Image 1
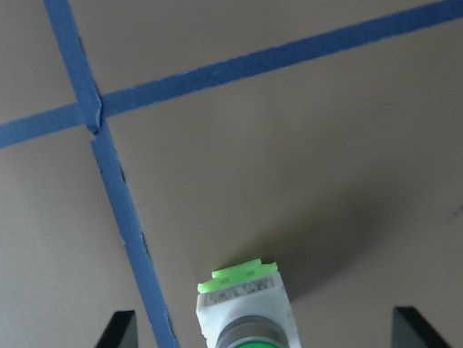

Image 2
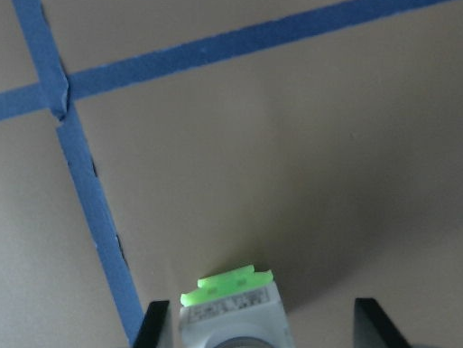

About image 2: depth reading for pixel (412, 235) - 18 cm
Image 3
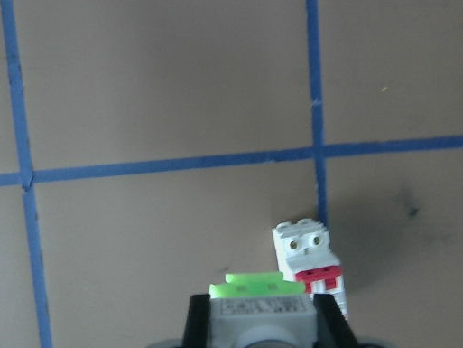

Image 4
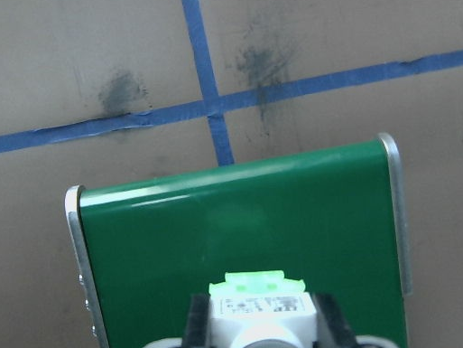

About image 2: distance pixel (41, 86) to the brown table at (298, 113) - 10 cm
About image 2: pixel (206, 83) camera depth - 16 cm
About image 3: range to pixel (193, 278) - 35 cm
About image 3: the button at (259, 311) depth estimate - 13 cm
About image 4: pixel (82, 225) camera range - 20 cm
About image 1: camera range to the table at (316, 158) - 19 cm
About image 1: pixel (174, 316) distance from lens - 20 cm
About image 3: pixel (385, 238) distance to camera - 36 cm
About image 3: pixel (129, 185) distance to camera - 34 cm
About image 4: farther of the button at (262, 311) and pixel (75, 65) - pixel (75, 65)
